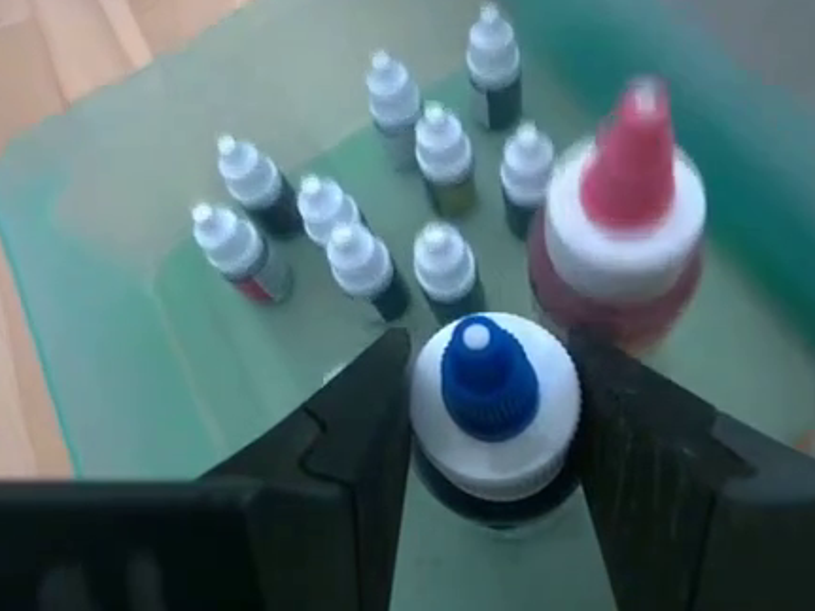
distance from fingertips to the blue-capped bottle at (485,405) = 2.7 centimeters
